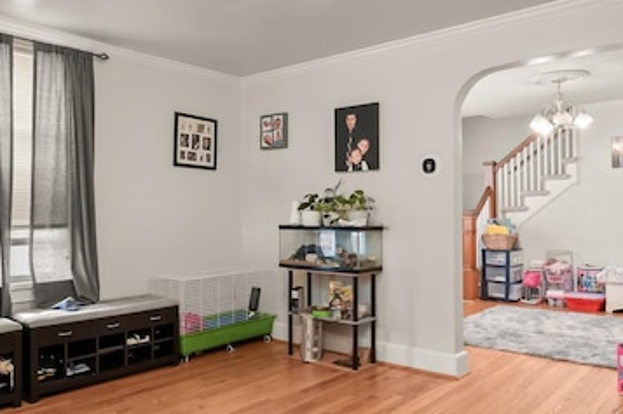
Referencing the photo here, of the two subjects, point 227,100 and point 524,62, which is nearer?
point 524,62

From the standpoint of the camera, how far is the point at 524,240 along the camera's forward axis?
26.1 ft

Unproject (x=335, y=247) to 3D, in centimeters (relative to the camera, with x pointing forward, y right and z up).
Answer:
(456, 21, -34)

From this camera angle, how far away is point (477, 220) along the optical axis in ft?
26.4

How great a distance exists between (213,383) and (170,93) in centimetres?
260

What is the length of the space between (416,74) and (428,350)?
2.17m

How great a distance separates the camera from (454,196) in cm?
409

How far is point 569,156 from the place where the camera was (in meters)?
7.55

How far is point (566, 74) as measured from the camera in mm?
5616

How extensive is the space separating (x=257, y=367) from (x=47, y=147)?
92.1 inches

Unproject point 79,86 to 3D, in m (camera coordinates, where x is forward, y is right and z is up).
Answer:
(4.18, -1.81, 0.94)

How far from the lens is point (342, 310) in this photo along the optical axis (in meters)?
4.44

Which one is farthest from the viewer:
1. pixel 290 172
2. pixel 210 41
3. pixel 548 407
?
pixel 290 172

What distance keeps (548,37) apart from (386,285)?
2.20 metres

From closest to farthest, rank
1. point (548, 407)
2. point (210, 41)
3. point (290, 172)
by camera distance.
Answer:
point (548, 407) → point (210, 41) → point (290, 172)

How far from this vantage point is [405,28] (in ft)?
13.2

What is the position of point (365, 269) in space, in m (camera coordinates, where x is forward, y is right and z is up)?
(4.33, 0.44, -0.51)

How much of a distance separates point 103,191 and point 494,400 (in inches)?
132

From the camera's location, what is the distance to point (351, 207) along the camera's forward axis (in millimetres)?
4502

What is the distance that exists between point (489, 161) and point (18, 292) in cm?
708

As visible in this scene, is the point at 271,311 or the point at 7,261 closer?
the point at 7,261

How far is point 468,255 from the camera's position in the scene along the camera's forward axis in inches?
307
